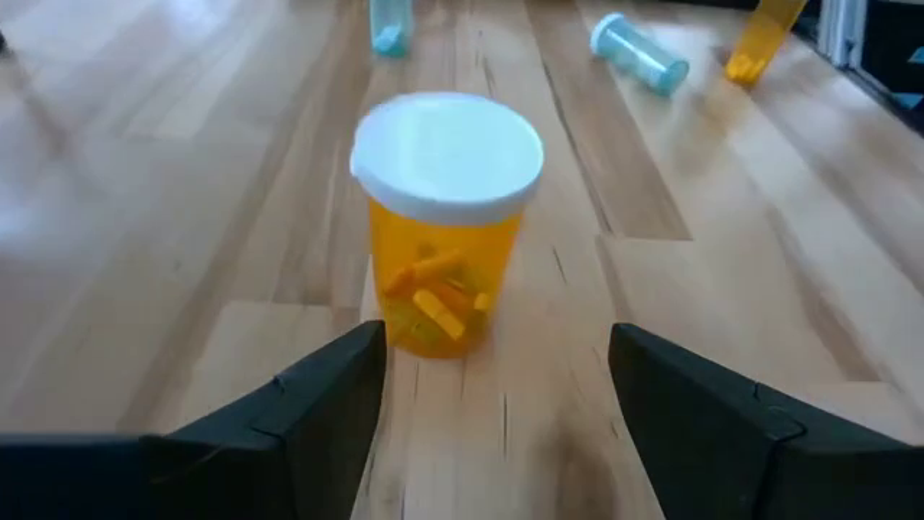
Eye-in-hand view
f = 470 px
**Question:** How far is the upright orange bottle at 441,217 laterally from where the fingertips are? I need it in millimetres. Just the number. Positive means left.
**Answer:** 15

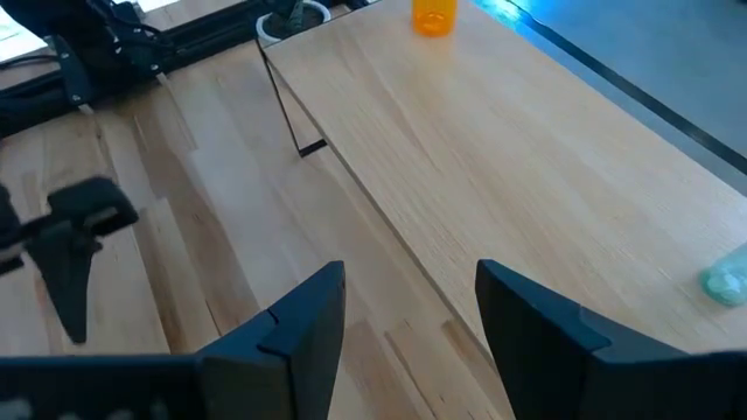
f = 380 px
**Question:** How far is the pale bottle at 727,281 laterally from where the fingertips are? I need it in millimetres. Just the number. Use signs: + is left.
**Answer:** -171

